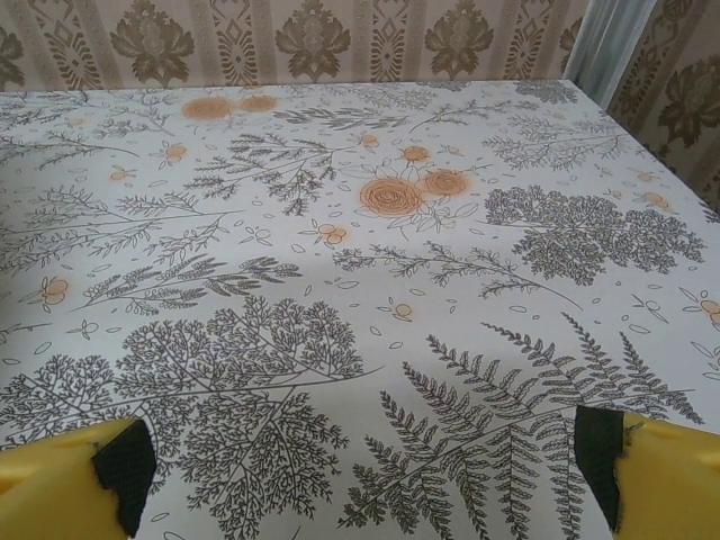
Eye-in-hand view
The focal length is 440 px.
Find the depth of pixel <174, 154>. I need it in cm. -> 30.7 cm or so.
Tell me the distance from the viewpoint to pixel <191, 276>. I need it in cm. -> 22.9 cm or so.
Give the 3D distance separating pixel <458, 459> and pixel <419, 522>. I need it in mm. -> Looks like 28 mm.
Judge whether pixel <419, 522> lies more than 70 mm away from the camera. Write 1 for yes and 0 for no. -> 1
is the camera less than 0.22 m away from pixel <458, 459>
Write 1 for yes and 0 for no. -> 1
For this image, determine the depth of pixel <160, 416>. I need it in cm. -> Depth: 17.6 cm.
